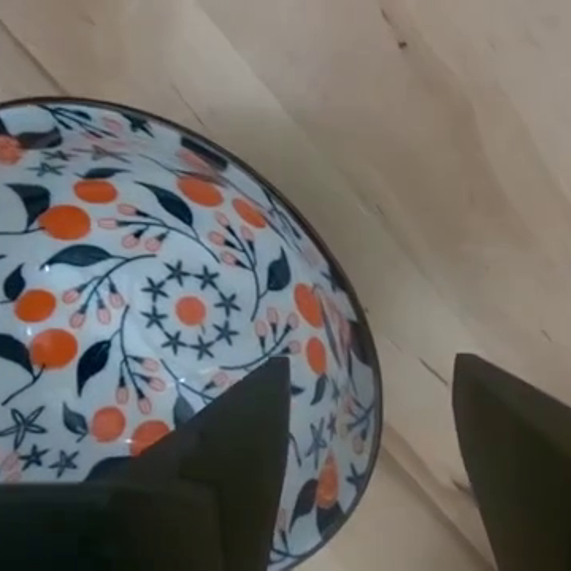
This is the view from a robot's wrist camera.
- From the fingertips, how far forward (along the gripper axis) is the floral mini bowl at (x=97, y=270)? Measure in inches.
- 1.9 in
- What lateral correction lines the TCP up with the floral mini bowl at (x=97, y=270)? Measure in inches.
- 3.1 in to the left
